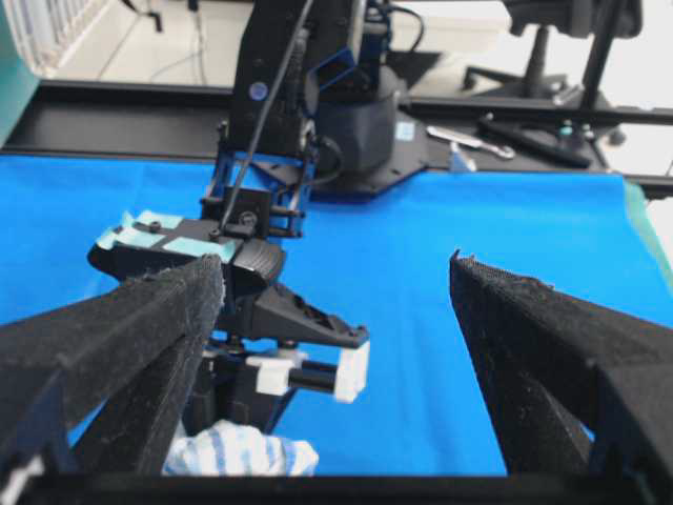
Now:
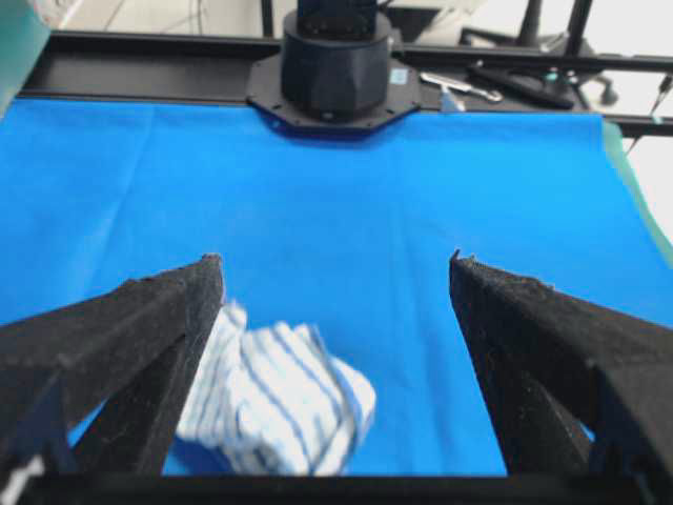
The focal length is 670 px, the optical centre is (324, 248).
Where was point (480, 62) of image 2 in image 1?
[490, 115]
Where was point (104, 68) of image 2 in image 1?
[95, 121]
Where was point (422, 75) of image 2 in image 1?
[429, 129]
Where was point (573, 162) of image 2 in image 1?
[593, 228]
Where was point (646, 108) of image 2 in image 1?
[663, 165]
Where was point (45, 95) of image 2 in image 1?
[28, 151]
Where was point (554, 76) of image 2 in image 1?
[569, 130]
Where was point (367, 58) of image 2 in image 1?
[370, 117]
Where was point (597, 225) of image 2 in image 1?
[623, 302]
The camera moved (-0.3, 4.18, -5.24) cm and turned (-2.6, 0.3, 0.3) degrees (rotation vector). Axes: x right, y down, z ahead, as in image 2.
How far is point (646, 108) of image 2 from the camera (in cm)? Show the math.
Same point in image 1: (663, 165)
Lens distortion: small
Corrected for the turn = (663, 165) rotated by (2.6, -0.3, -0.3) degrees = (660, 132)
Shift in y = 132 - 108 = 24 px
Pixels from centre = 132 - 248 = -116 px
Depth = (focal length * move down - pixels from centre * move ahead) / shift = (670 * 4.18 - (-116) * (-5.24)) / 24 = (2800.6 - 607.84) / 24 = 2192.76 / 24 = 91.4 cm
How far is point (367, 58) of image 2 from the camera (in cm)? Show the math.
Same point in image 1: (370, 117)
Lens distortion: small
Corrected for the turn = (370, 117) rotated by (2.6, -0.3, -0.3) degrees = (366, 85)
Shift in y = 85 - 58 = 27 px
Pixels from centre = 85 - 248 = -163 px
Depth = (focal length * move down - pixels from centre * move ahead) / shift = (670 * 4.18 - (-163) * (-5.24)) / 27 = (2800.6 - 854.12) / 27 = 1946.48 / 27 = 72.1 cm
